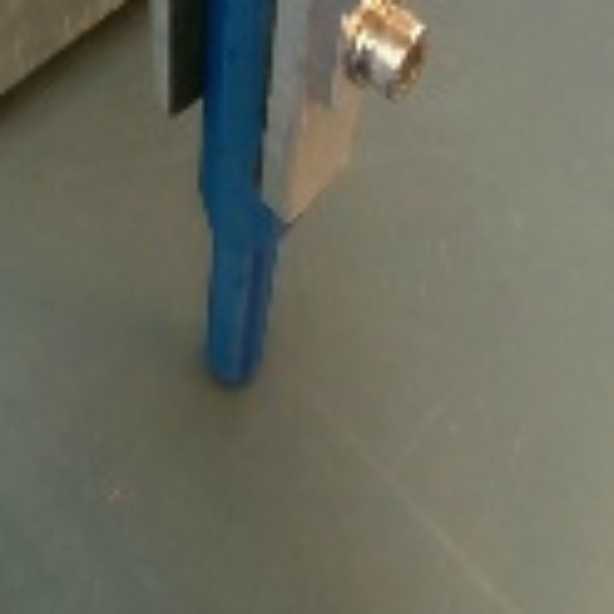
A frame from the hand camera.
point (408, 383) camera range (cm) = 21
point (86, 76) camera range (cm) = 25
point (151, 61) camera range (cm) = 25
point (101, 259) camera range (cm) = 22
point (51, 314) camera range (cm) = 21
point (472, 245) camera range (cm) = 23
